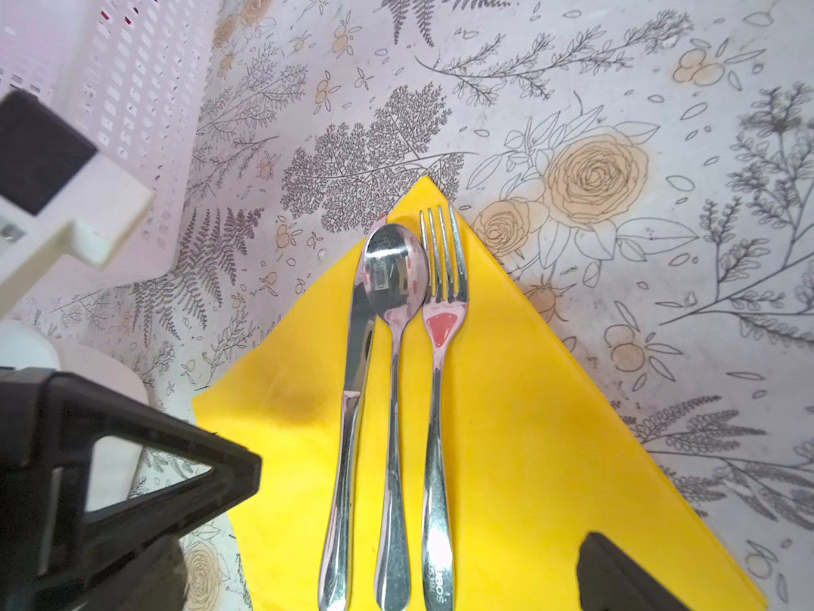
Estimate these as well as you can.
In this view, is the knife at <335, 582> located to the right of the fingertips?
no
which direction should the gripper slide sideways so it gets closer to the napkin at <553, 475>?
right
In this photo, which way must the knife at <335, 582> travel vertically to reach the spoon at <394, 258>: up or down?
up
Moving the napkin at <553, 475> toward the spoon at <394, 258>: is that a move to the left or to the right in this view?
left
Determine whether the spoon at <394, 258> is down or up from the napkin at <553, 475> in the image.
up
